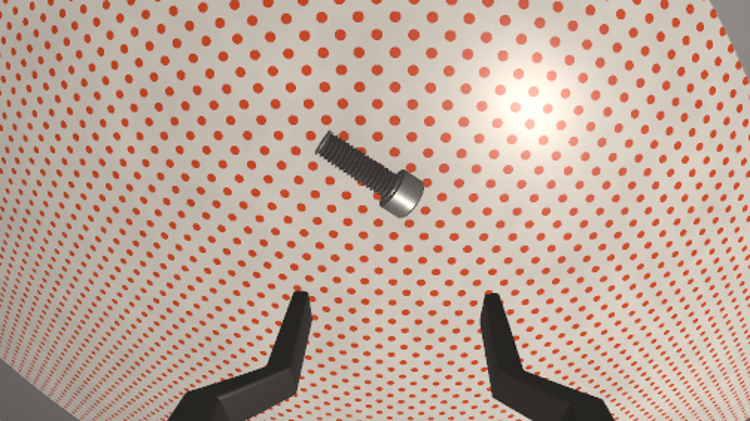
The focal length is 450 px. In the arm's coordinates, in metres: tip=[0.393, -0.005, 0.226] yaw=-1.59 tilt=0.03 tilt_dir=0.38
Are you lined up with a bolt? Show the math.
Bolt: pixel (372, 174)
Spot straight below the gripper: (401, 145)
Error right in the image ≈ -0.015 m
Error up in the image ≈ -0.009 m
Image right, in the arm's axes = (cos(yaw), sin(yaw)) = (cos(-1.59), sin(-1.59)) = (-0.019, -1.000)
Image up, in the arm's axes = (-sin(yaw), cos(yaw)) = (1.000, -0.019)
Move = error right × image right + error up × image up = -0.015 × (-0.019, -1.000) + (-0.009) × (1.000, -0.019) = (-0.009, 0.015) m
New position = tip + move = (0.393, -0.005) + (-0.009, 0.015) = (0.384, 0.010) m
Length of the move = √((-0.009)² + 0.015²) = 0.017 m
Lined up (within 0.02 m)? 0.017 < 0.02, so yes
